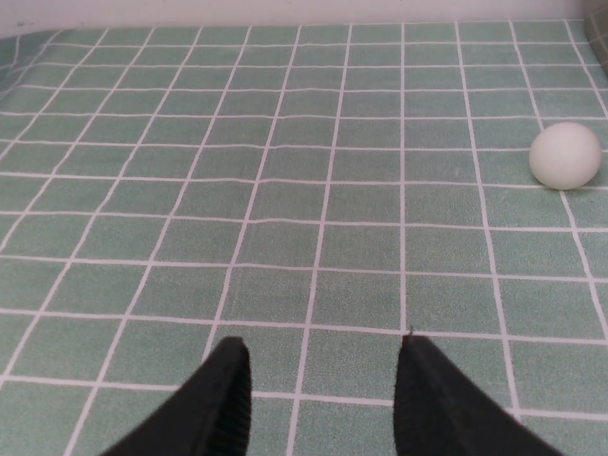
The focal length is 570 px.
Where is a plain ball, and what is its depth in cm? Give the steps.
Location: (566, 148)
Edge pixels: (566, 122), (566, 189)
Size in the image = 189 - 122 = 67 px
Physical size: about 4.0 cm
Depth = focal length * physical size / size in the image = 570 * 4.0 / 67 = 34.0 cm
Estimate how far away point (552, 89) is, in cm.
44.4
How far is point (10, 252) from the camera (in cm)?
34.7
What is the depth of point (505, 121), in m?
0.418
